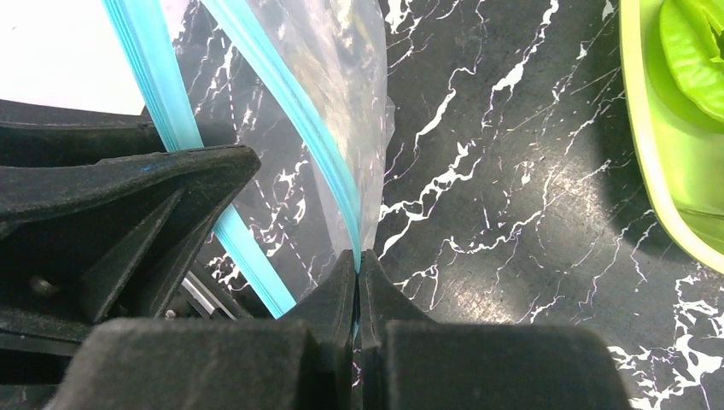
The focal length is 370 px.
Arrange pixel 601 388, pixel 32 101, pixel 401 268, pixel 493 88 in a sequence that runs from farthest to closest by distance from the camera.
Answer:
pixel 32 101
pixel 401 268
pixel 493 88
pixel 601 388

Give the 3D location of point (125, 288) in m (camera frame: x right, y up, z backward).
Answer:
(-0.083, -0.028, -0.128)

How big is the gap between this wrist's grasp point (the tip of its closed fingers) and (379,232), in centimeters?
20.7

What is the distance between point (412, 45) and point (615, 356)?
1.003 feet

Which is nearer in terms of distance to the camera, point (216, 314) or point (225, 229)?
point (225, 229)

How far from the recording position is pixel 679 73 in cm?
22.7

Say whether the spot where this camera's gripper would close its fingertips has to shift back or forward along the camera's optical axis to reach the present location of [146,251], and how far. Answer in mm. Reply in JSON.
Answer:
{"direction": "back", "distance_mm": 30}

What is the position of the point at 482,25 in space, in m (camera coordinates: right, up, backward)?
(0.103, 0.157, -0.314)

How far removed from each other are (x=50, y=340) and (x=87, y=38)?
0.46m

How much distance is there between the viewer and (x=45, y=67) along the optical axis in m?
0.41

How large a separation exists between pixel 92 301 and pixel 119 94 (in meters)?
0.48

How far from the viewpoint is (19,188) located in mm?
83

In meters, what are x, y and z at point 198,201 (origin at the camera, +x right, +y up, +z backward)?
(-0.060, 0.003, -0.135)

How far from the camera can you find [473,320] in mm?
320

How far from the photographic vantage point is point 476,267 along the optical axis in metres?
0.32

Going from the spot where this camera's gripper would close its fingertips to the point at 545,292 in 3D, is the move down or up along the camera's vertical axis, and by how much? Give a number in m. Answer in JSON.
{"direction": "down", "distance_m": 0.048}

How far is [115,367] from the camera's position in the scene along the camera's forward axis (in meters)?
0.03

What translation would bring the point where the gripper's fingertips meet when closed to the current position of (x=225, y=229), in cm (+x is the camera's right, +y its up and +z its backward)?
(-5.9, 1.0, -1.5)

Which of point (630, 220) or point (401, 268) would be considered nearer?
point (630, 220)

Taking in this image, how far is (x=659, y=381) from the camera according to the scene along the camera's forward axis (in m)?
0.27

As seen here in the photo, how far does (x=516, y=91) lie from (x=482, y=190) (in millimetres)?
85

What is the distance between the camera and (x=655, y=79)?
0.25m

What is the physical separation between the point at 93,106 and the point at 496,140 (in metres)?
0.49

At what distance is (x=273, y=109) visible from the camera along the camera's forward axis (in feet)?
1.32

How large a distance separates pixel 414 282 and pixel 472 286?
52 mm

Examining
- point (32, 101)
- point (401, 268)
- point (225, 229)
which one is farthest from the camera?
point (32, 101)

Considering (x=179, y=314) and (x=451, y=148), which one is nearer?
(x=451, y=148)
